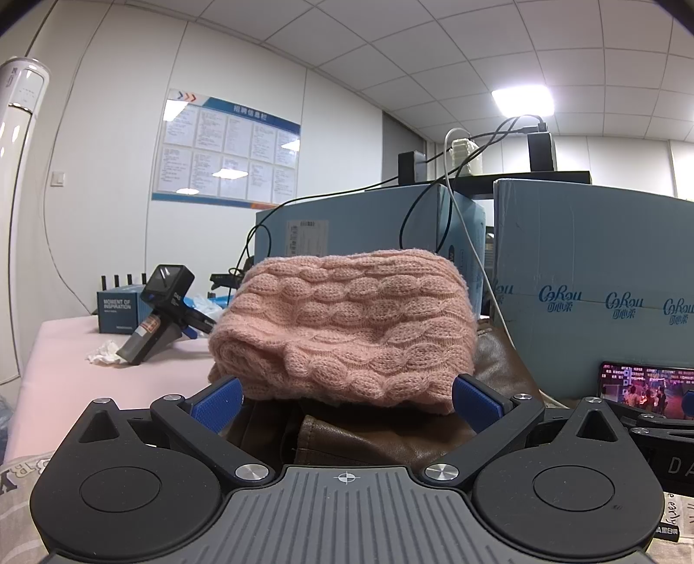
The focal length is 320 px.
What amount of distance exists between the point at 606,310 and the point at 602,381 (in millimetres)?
82

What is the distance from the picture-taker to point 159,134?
1.575 metres

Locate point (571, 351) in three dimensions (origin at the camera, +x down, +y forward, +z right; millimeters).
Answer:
(60, 315, 261)

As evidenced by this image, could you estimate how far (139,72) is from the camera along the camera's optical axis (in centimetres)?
133.9

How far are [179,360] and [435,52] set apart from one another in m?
2.754

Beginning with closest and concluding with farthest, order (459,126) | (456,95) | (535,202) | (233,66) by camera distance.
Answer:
1. (535,202)
2. (233,66)
3. (456,95)
4. (459,126)

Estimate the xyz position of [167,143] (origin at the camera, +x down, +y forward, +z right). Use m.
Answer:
(-0.985, 1.635, -1.147)

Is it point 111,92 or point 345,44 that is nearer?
point 111,92

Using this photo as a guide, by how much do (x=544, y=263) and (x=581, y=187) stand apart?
0.107 meters

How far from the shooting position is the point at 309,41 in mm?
1936

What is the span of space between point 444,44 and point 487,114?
1338 millimetres

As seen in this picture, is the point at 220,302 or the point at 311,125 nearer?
the point at 220,302

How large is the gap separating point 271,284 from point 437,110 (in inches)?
143.65

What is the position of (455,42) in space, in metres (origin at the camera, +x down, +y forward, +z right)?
(-1.968, 1.799, 0.806)

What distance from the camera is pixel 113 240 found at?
1.473 metres

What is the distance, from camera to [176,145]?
5.514ft

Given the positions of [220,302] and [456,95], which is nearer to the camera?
[220,302]

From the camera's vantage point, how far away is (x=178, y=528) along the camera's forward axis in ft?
0.132

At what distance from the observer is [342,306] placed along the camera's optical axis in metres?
0.260

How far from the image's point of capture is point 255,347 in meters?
0.224

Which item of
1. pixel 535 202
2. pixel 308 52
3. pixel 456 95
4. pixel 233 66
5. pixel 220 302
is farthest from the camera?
pixel 456 95

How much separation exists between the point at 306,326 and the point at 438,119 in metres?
3.831

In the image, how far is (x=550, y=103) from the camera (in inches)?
91.23
